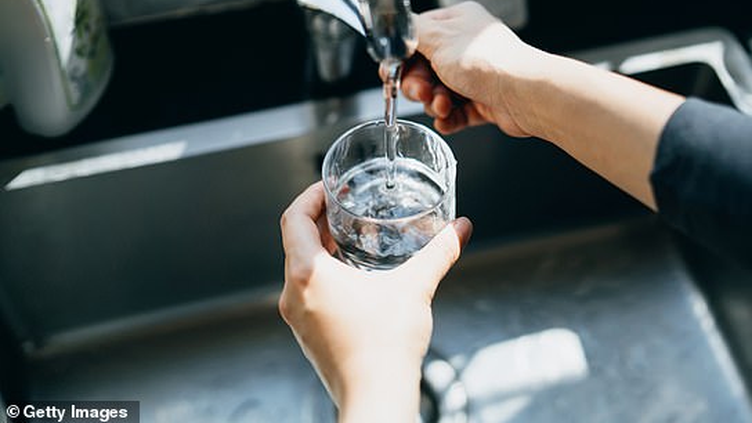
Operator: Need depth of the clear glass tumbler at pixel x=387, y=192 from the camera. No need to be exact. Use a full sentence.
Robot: In camera coordinates, the clear glass tumbler at pixel x=387, y=192 has a depth of 1.00 metres.
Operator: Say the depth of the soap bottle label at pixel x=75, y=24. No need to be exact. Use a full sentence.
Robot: The soap bottle label at pixel x=75, y=24 appears at a camera distance of 1.07 metres.
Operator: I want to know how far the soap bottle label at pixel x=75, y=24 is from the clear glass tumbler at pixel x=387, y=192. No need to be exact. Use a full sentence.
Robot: Going straight from the soap bottle label at pixel x=75, y=24 to the clear glass tumbler at pixel x=387, y=192 covers 0.25 metres.
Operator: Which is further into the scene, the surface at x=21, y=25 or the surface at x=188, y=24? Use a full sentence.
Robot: For the surface at x=21, y=25 versus the surface at x=188, y=24, the deeper object is the surface at x=188, y=24.
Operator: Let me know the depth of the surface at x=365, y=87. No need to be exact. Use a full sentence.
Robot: Along the camera's viewing axis, the surface at x=365, y=87 is 1.15 metres out.
